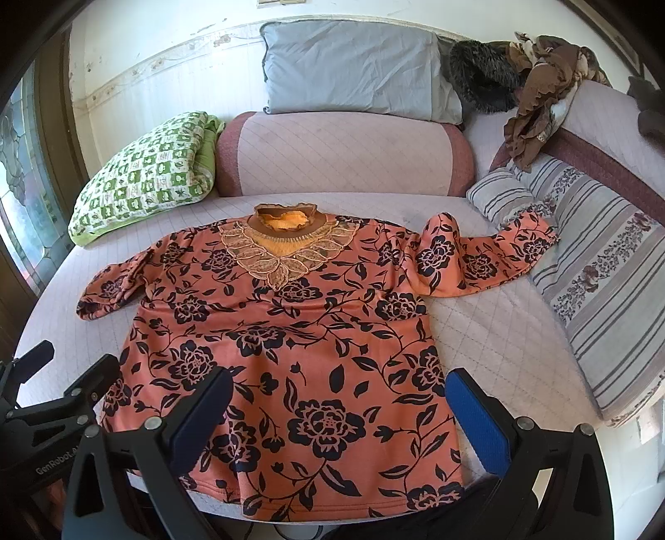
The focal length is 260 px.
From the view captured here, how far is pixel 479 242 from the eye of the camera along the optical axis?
0.49 metres

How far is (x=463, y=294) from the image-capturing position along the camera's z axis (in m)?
0.39

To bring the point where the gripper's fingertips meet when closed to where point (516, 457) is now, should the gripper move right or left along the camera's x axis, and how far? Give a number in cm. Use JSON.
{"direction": "right", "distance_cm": 5.0}

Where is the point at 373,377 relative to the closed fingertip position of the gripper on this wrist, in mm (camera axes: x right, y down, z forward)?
(41, 63, 156)

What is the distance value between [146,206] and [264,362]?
57.2 centimetres

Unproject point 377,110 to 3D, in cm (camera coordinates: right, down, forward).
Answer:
(12.2, -55.6, 63.5)

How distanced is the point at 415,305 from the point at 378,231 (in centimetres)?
19.8

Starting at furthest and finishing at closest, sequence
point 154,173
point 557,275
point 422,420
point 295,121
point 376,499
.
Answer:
point 295,121
point 154,173
point 557,275
point 422,420
point 376,499

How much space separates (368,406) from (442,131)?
0.79 metres

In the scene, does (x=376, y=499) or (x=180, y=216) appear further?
(x=180, y=216)

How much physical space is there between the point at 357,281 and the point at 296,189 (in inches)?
15.52

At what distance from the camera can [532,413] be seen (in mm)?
243

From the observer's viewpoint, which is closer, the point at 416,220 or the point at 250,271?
the point at 250,271

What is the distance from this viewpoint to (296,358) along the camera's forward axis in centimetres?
28.7

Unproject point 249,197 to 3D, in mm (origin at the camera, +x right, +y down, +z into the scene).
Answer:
(-240, -257, 638)

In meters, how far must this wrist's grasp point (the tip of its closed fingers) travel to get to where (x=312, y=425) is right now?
0.16

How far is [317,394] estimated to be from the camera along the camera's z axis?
0.27 meters

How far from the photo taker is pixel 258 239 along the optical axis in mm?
481

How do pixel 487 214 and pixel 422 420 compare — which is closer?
pixel 422 420

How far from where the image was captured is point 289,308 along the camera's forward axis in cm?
36.0

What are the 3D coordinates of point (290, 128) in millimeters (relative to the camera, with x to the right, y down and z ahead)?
(-132, -458, 607)

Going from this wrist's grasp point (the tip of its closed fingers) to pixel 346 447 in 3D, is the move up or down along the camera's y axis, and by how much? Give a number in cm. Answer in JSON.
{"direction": "down", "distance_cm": 12.2}

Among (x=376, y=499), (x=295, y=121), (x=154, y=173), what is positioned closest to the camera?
(x=376, y=499)

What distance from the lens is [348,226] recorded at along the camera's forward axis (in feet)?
1.67

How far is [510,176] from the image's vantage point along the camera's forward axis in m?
0.57

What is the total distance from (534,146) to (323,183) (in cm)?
61.9

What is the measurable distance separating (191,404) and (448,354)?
31.8 cm
